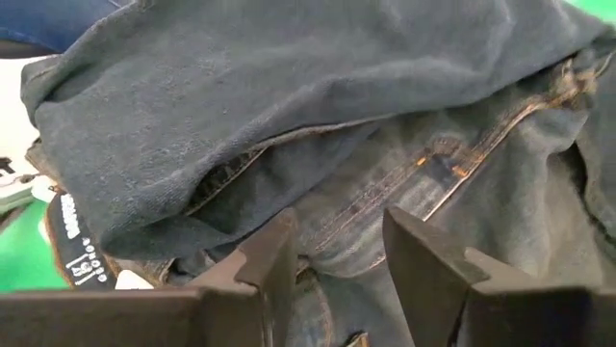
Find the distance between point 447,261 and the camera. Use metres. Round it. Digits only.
0.07
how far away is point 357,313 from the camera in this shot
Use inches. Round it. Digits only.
8
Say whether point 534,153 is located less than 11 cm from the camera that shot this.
No
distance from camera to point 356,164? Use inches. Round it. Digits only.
7
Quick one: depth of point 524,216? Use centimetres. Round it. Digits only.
19
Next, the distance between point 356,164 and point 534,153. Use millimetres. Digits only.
110
